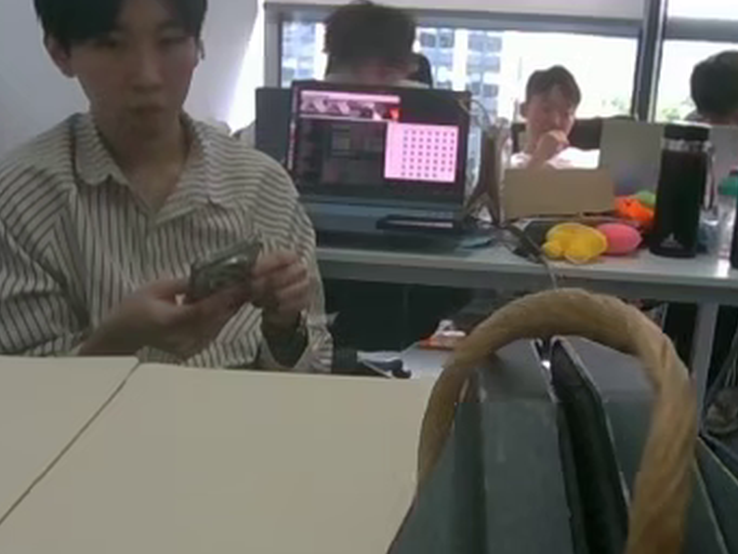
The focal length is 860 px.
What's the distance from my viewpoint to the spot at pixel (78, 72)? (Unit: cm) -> 96.7
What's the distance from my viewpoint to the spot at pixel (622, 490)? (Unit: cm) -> 6.5
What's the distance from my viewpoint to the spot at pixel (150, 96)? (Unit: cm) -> 96.0
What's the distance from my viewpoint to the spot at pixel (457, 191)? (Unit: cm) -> 132.2
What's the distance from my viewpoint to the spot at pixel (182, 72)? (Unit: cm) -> 97.2
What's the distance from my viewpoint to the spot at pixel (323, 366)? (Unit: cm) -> 103.8
